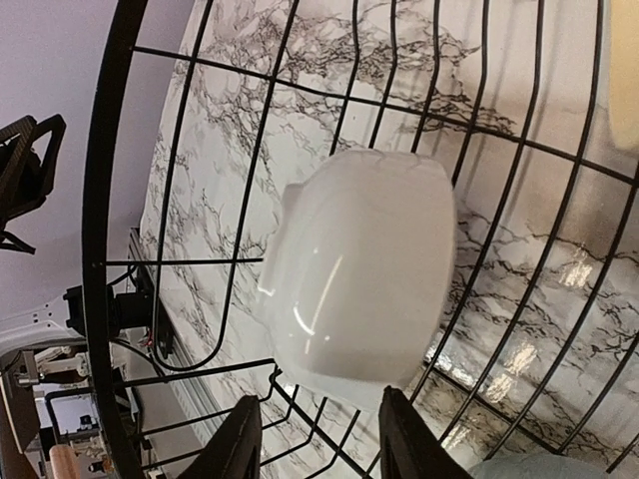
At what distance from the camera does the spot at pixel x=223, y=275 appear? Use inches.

14.1

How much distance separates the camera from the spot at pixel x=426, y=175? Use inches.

4.2

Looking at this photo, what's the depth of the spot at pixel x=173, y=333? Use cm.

49.2

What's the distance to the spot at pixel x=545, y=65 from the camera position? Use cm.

12.7

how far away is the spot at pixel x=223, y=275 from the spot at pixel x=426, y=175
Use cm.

29.0

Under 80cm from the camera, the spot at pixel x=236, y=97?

Yes

